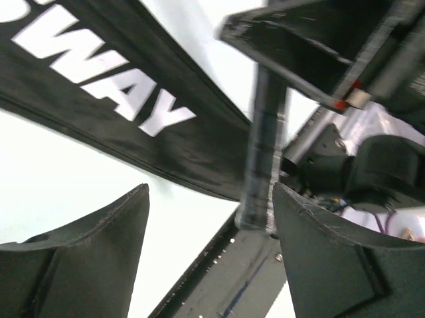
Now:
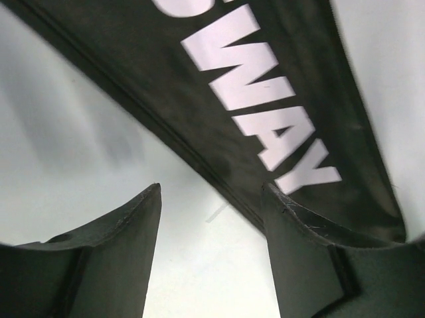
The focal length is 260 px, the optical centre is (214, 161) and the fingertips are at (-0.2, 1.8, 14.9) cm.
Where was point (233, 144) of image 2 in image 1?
[90, 107]
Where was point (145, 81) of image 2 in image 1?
out of view
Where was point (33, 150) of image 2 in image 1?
out of view
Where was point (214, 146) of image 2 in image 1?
[74, 112]
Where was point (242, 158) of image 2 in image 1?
[101, 115]
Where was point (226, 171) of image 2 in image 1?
[91, 128]
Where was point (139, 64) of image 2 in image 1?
out of view
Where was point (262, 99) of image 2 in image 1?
[101, 69]
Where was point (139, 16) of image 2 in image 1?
out of view
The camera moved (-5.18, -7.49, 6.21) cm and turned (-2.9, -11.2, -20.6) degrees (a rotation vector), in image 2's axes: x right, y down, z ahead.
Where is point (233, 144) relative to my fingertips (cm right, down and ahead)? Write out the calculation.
Match in image 1: (90, 107)
Lens distortion: small
Corrected for the turn = (90, 107) rotated by (2.9, 11.2, 20.6) degrees = (173, 67)
Disparity in y = 67 - 144 = -77 px
Pixels from centre = 67 - 161 = -94 px
Depth = (focal length * move down - pixels from centre * move ahead) / disparity = (260 * (-7.49) - (-94) * 6.21) / (-77) = (-1947.4 - (-583.74)) / (-77) = -1363.66 / (-77) = 17.7 cm
Right of the camera = (x - centre x) * depth / focal length = (233 - 214) * 17.7 / 260 = 1.3 cm
Down from the camera = (y - centre y) * depth / focal length = (144 - 161) * 17.7 / 260 = -1.2 cm
From the fingertips = (right, down, depth) - fingertips = (1.3, -1.2, 17.7) - (-0.2, 1.8, 14.9) = (1.5, -3.0, 2.8) cm
Between the fingers? no
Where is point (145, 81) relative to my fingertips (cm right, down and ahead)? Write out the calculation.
Match in image 1: out of view, so can't triangulate
Depth by eye ≈ 14.8 cm
Right of the camera = (x - centre x) * depth / focal length = (145 - 214) * 14.8 / 260 = -3.9 cm
Down from the camera = (y - centre y) * depth / focal length = (81 - 161) * 14.8 / 260 = -4.6 cm
From the fingertips = (right, down, depth) - fingertips = (-3.9, -4.6, 14.8) - (-0.2, 1.8, 14.9) = (-3.7, -6.4, -0.1) cm
Between the fingers? no
